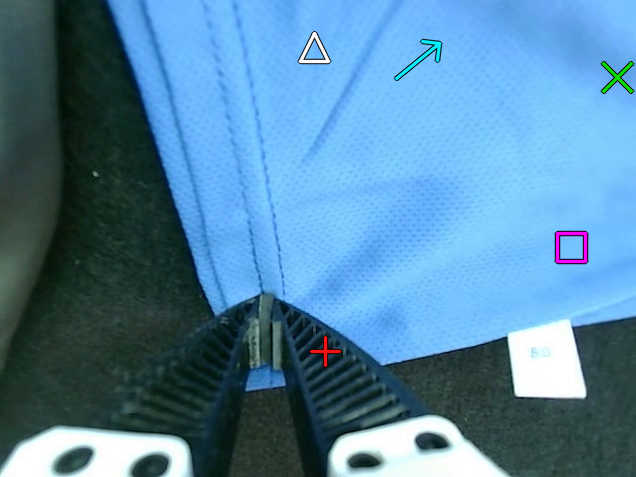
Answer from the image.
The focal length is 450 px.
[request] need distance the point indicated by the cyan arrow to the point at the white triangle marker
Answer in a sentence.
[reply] The point at the white triangle marker lies at a distance from the point indicated by the cyan arrow of about 0.035 m.
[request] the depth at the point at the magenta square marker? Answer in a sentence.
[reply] The point at the magenta square marker is at a depth of 0.145 m.
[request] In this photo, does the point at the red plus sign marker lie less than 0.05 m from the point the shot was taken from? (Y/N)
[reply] N.
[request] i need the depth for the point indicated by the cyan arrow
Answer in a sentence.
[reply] Seen from the camera, the point indicated by the cyan arrow lies at a depth of 0.124 m.
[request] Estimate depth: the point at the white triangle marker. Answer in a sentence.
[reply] From the lens, the point at the white triangle marker is about 0.119 m away.
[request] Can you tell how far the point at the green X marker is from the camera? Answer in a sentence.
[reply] The distance from the camera to the point at the green X marker is 0.130 m.
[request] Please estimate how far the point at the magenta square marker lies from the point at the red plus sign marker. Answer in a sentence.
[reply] distance from the point at the magenta square marker to the point at the red plus sign marker is roughly 0.093 m
